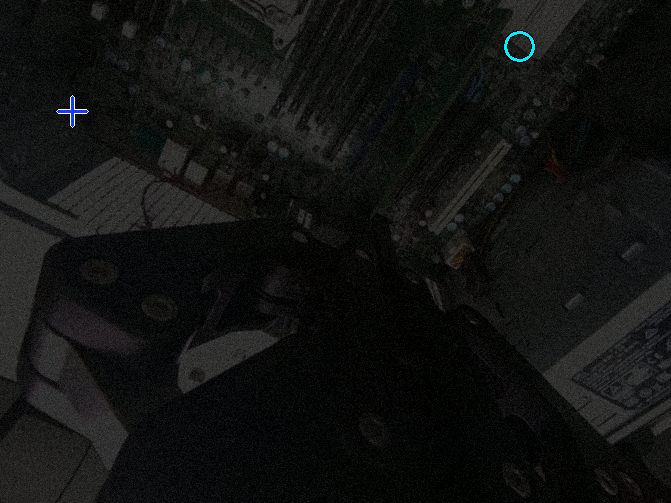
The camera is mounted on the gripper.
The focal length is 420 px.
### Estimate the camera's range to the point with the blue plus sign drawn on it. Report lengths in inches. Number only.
10.2

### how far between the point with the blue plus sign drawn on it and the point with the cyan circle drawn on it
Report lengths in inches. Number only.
11.3

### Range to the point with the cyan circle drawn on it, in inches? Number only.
10.5

